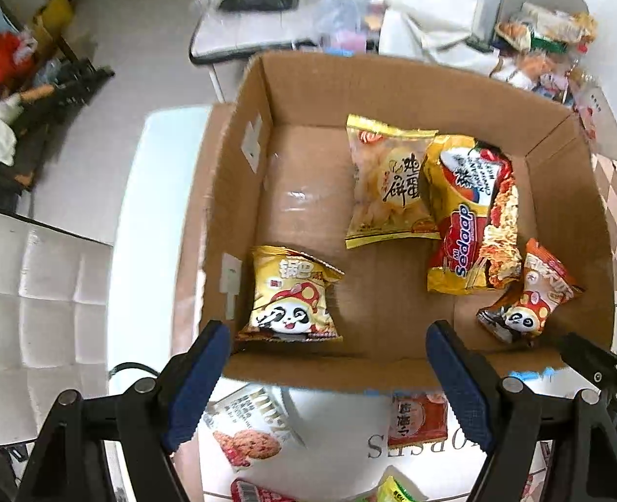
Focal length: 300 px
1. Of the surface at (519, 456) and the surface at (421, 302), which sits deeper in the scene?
surface at (421, 302)
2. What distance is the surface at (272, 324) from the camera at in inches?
9.2
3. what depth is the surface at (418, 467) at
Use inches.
9.6
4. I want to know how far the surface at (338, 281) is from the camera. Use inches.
11.0
